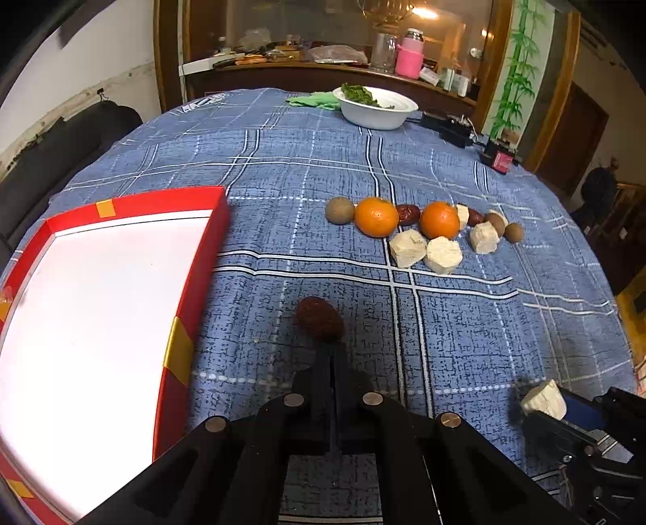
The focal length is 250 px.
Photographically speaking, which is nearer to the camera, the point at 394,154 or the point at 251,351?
the point at 251,351

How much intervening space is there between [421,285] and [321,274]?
68 millimetres

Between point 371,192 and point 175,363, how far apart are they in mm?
205

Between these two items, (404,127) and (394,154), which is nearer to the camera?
(394,154)

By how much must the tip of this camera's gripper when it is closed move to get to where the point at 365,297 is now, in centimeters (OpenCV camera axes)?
(2.5, -2.8, 1.8)

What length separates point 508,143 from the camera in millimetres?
294

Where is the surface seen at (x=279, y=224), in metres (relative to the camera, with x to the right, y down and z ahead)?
(-0.034, -0.047, 0.181)

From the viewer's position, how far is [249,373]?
115 millimetres

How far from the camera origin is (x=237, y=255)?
0.523 feet

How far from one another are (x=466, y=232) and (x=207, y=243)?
0.713 ft

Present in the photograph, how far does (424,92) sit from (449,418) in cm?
82.4

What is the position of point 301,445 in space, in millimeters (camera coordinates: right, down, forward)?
(-7, 46, 62)

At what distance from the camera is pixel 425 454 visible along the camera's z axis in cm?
6.2

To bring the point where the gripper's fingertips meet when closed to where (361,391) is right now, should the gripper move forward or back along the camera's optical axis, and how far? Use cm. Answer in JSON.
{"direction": "back", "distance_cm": 5.0}

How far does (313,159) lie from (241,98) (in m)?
0.376

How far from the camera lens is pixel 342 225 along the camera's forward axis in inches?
7.37

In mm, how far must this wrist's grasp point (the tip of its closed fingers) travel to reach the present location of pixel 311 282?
44

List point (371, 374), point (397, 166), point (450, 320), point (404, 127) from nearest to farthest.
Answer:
point (371, 374)
point (450, 320)
point (397, 166)
point (404, 127)

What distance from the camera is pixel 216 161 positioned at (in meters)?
0.241

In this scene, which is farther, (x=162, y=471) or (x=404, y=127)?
(x=404, y=127)

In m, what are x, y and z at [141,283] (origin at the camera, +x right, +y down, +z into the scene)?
(-0.123, -0.002, 0.135)

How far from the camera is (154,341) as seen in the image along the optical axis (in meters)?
0.115

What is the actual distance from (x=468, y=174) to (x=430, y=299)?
0.236 meters

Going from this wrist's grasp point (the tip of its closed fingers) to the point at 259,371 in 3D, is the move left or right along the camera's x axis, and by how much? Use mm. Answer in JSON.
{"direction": "left", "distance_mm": 32}

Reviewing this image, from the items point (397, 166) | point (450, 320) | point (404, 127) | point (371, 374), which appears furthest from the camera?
point (404, 127)

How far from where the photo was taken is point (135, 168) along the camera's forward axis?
0.779 ft

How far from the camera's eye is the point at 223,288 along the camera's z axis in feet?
0.471
